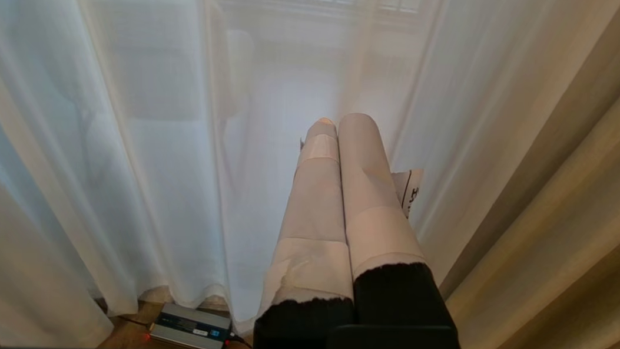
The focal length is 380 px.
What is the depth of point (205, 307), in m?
1.17
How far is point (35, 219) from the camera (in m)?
0.80
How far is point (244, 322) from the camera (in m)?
1.09
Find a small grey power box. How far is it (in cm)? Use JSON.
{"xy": [185, 326], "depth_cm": 110.1}
